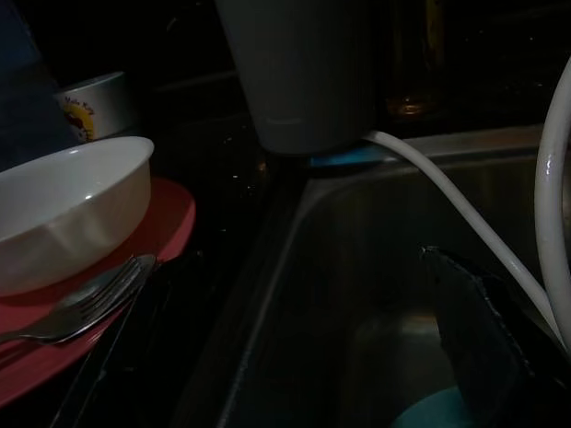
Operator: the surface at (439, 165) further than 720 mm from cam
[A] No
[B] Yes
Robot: A
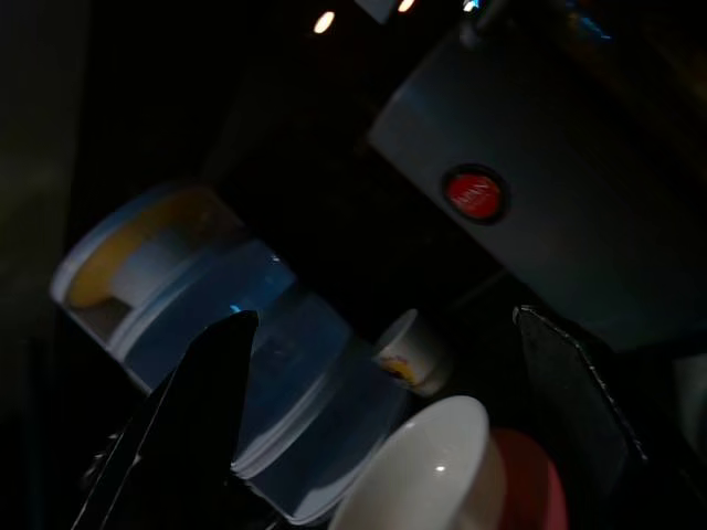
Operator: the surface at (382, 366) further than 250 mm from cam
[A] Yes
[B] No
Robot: A
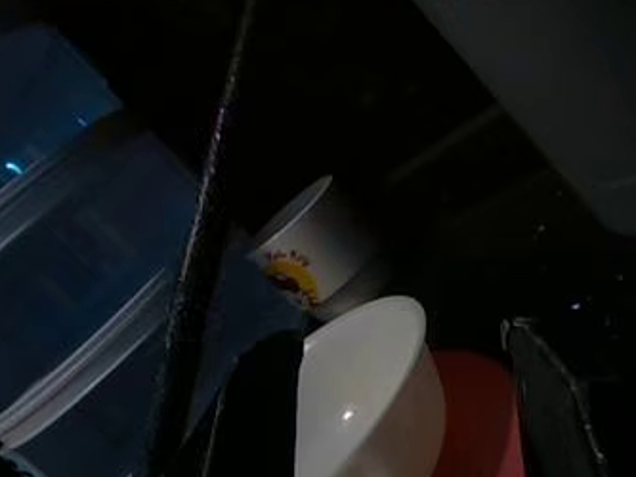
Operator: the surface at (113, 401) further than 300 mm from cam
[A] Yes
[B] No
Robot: A
